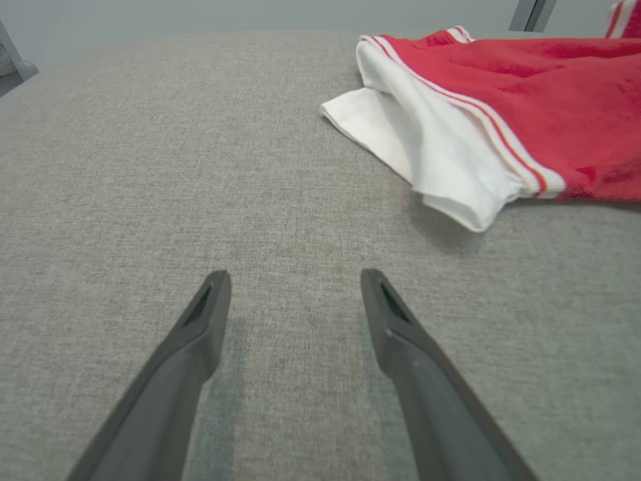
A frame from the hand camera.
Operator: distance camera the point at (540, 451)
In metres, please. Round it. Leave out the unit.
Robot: 0.09
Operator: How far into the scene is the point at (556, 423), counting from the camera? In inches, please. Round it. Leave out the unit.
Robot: 4
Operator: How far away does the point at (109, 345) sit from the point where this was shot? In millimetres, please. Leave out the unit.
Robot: 109
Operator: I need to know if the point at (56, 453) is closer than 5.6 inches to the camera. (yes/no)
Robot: yes
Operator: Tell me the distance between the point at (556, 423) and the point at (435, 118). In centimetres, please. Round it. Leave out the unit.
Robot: 13
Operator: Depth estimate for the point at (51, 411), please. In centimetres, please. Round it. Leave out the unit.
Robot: 10
